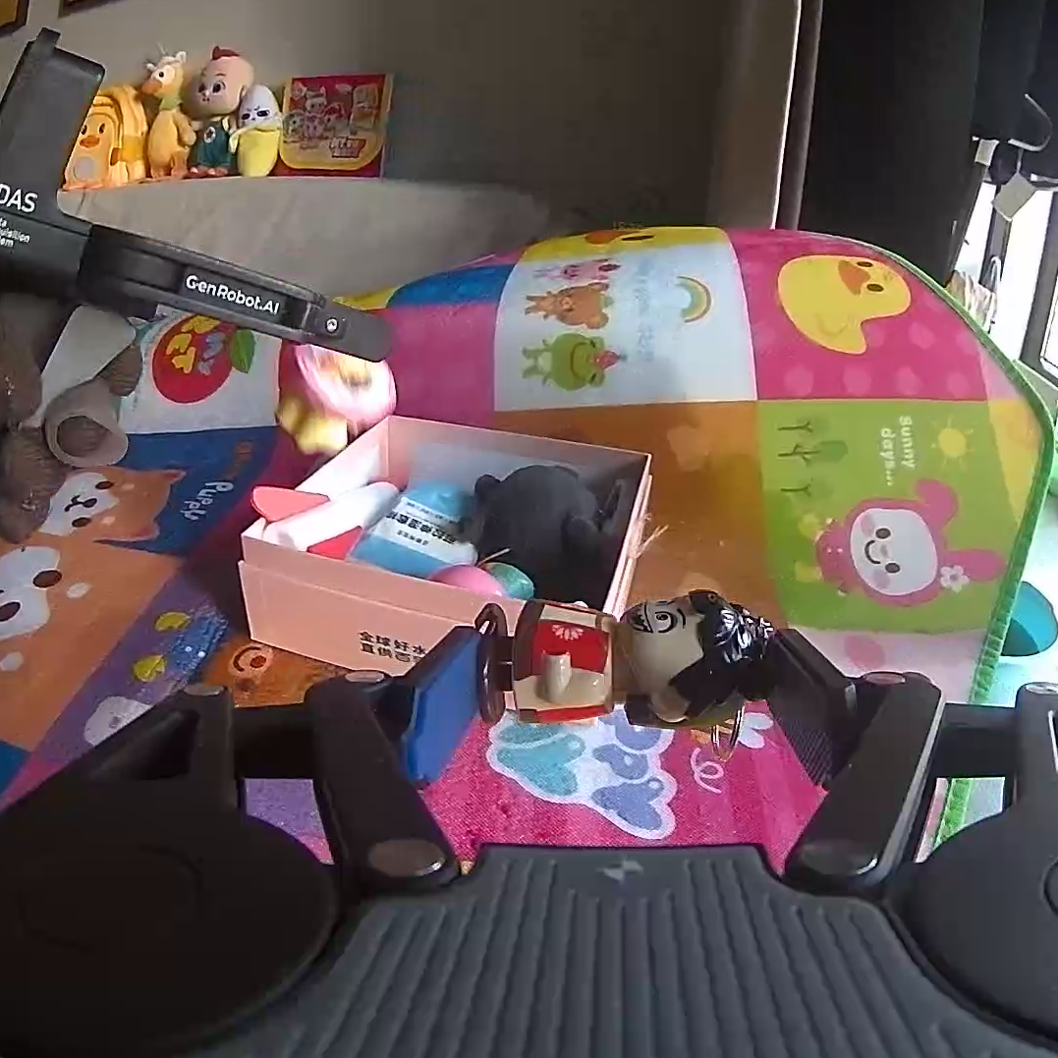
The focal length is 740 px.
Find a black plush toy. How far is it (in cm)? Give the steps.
Position in the image: (543, 521)
Endpoints: (472, 524), (619, 540)
Apparent span = √((619 − 472)² + (540 − 524)²) = 148 px
Physical span ≈ 8.6 cm
Distance from the camera = focal length × physical span / apparent span = 740 × 8.6 / 148 = 43.0 cm
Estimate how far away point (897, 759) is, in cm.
7.3
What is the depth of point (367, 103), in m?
1.26
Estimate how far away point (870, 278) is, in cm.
59.6
